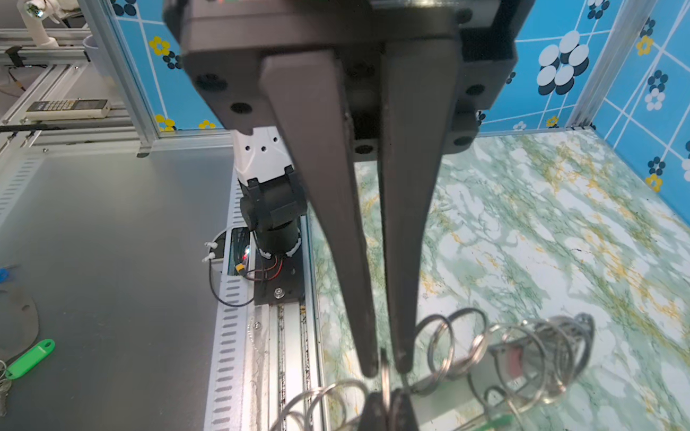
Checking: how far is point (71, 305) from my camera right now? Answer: roughly 52.2 centimeters
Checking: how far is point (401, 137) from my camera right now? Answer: roughly 9.6 centimeters
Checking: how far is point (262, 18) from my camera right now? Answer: roughly 9.7 centimeters
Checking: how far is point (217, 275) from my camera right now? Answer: roughly 55.1 centimeters
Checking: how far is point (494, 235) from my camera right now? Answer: roughly 60.2 centimeters
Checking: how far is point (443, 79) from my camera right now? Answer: roughly 9.3 centimeters
